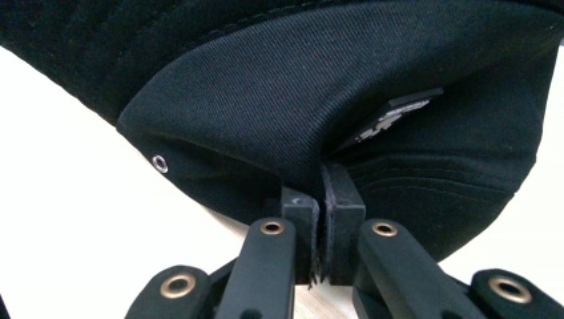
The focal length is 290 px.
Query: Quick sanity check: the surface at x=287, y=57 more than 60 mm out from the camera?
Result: Yes.
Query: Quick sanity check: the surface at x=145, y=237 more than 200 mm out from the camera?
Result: No.
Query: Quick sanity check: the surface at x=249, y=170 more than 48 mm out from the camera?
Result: Yes.
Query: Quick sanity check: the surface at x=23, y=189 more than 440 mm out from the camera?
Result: No.
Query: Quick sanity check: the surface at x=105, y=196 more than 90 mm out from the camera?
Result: Yes.
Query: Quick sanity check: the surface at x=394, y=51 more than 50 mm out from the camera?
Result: Yes.
